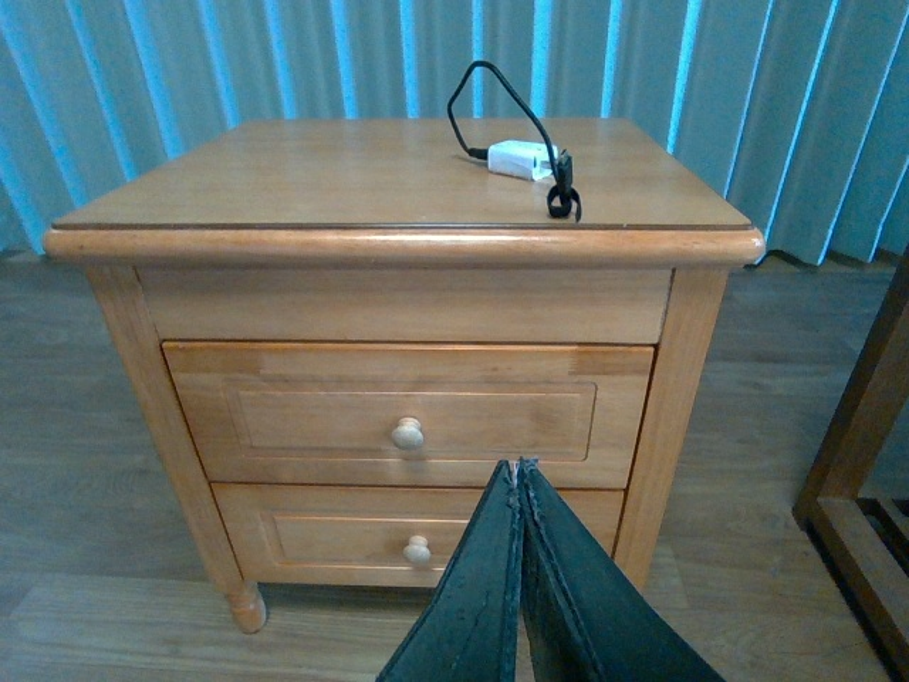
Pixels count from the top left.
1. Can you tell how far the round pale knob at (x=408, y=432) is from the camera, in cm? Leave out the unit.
43.9
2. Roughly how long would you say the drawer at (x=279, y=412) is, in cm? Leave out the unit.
36.7
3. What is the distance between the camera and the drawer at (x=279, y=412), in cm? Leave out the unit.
45.8
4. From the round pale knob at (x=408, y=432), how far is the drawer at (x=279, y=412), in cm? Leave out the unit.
10.9
